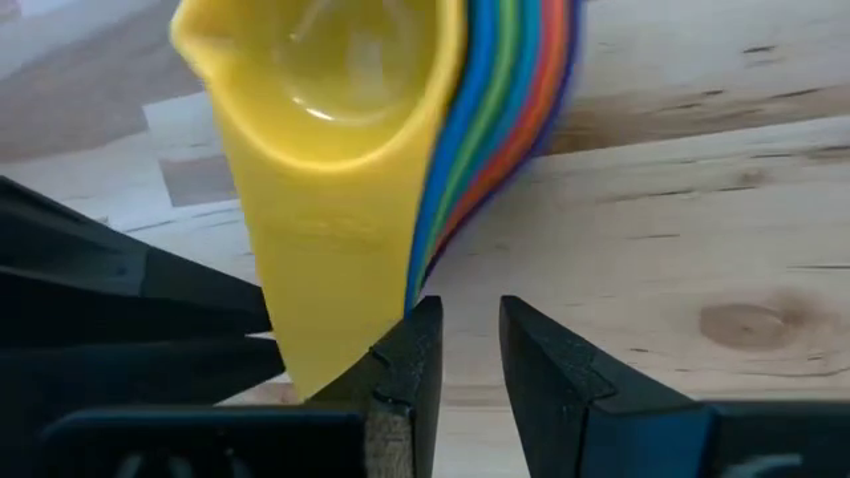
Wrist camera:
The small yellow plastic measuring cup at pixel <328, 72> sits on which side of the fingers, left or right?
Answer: left
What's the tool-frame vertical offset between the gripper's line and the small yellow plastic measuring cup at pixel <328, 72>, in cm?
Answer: up by 5.7 centimeters
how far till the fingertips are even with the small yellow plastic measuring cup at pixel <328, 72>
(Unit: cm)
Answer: 0.7 centimeters
